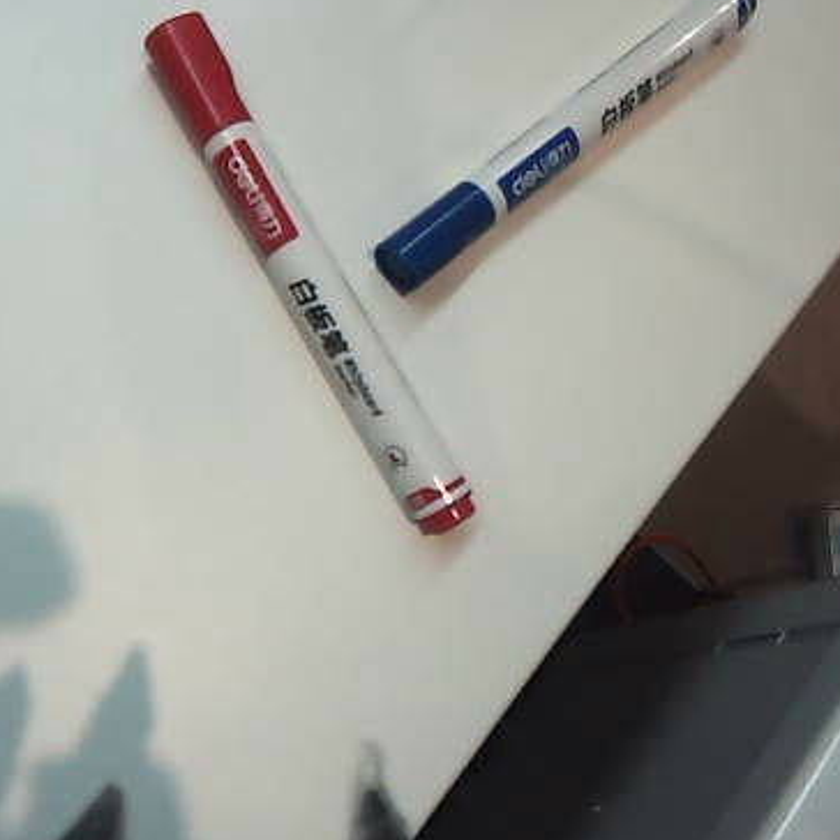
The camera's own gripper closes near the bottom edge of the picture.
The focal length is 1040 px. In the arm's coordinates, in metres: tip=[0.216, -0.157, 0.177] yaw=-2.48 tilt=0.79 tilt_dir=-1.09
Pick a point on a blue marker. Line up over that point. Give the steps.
Blue marker: at (423, 245)
Spot straight below the gripper: (177, 749)
Error right in the picture ≈ 0.053 m
Error up in the picture ≈ 0.123 m
Picture right, in the arm's axes = (cos(yaw), sin(yaw)) = (cos(-2.48), sin(-2.48)) = (-0.789, -0.614)
Picture up, in the arm's axes = (-sin(yaw), cos(yaw)) = (0.614, -0.789)
Move = error right × picture right + error up × picture up = 0.053 × (-0.789, -0.614) + 0.123 × (0.614, -0.789) = (0.034, -0.130) m
New position = tip + move = (0.216, -0.157) + (0.034, -0.130) = (0.250, -0.287) m
Distance to move = √(0.034² + (-0.130)²) = 0.134 m
Lined up already (within 0.02 m)? 0.134 ≥ 0.02, so no
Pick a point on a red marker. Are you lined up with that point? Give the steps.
Red marker: at (432, 492)
Spot straight below the gripper: (177, 749)
Error right in the picture ≈ 0.057 m
Error up in the picture ≈ 0.061 m
Picture right, in the arm's axes = (cos(yaw), sin(yaw)) = (cos(-2.48), sin(-2.48)) = (-0.789, -0.614)
Picture up, in the arm's axes = (-sin(yaw), cos(yaw)) = (0.614, -0.789)
Move = error right × picture right + error up × picture up = 0.057 × (-0.789, -0.614) + 0.061 × (0.614, -0.789) = (-0.008, -0.083) m
New position = tip + move = (0.216, -0.157) + (-0.008, -0.083) = (0.208, -0.240) m
Distance to move = √((-0.008)² + (-0.083)²) = 0.083 m
Lined up (within 0.02 m)? 0.083 ≥ 0.02, so no
